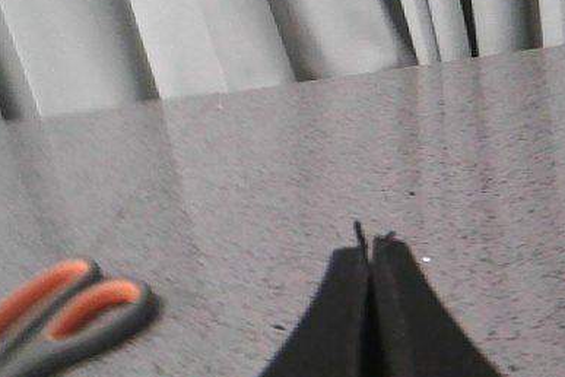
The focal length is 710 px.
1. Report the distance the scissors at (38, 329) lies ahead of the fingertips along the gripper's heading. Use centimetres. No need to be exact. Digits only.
16
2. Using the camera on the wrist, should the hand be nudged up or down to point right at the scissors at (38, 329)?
down
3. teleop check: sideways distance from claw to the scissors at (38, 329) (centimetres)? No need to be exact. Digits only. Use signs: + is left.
15
